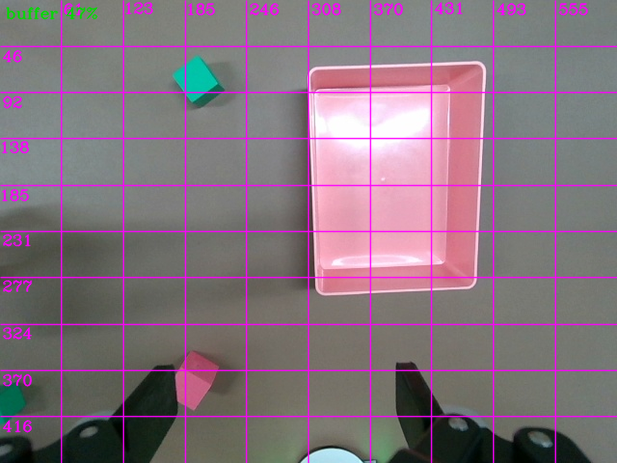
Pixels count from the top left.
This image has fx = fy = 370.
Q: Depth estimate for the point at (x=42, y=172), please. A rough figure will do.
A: 612 mm
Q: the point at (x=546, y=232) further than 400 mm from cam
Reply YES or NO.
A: YES
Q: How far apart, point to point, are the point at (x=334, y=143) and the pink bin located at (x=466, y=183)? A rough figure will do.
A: 213 mm
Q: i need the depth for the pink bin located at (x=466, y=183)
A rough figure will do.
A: 565 mm
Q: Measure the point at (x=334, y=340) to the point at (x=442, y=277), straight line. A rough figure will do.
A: 223 mm
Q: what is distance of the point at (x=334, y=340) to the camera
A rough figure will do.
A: 678 mm
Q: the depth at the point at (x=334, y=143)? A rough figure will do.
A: 608 mm
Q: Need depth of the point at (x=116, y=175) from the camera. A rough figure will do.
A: 615 mm
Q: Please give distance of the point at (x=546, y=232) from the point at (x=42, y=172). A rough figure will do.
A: 858 mm
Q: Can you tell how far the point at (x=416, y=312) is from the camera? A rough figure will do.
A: 668 mm
